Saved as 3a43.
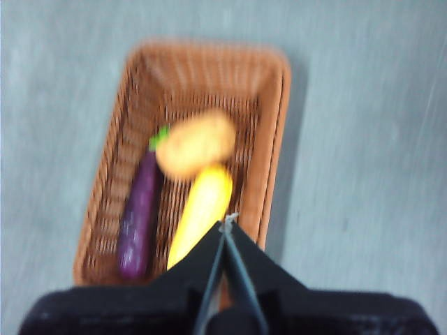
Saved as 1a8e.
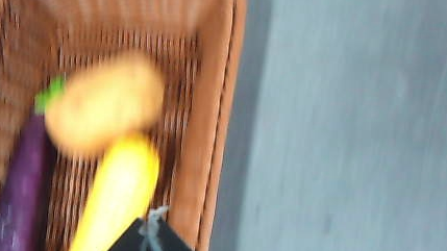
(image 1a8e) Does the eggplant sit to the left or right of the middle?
left
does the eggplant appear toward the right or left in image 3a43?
left
